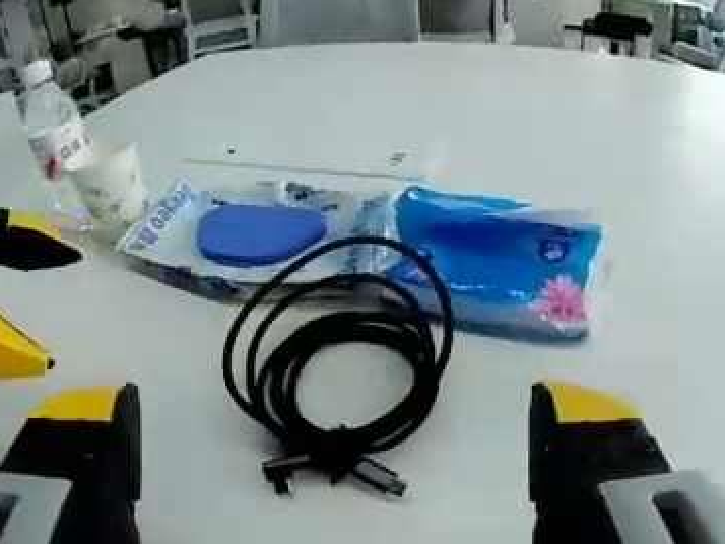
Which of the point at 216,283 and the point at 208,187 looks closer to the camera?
the point at 216,283

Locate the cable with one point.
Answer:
[338, 366]

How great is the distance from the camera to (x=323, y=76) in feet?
2.386

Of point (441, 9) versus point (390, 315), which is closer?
point (390, 315)

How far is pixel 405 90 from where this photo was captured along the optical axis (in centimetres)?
61.9

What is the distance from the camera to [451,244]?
0.894 ft

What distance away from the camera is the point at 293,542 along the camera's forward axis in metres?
0.174

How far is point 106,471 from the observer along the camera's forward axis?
0.069 meters

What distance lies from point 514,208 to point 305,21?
3.391 feet

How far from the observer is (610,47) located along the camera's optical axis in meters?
2.130

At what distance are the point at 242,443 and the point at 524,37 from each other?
3151mm

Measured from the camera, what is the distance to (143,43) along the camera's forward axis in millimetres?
3225

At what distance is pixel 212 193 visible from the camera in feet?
1.287

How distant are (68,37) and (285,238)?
18.880 feet

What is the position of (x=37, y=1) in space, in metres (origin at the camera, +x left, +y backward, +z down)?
(4.249, -3.550, -3.361)

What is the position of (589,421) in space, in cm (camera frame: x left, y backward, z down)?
(-5.4, -8.9, 3.8)

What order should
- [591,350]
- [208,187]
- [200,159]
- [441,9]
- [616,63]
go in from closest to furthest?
[591,350]
[208,187]
[200,159]
[616,63]
[441,9]

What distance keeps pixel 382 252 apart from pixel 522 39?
3.008 metres
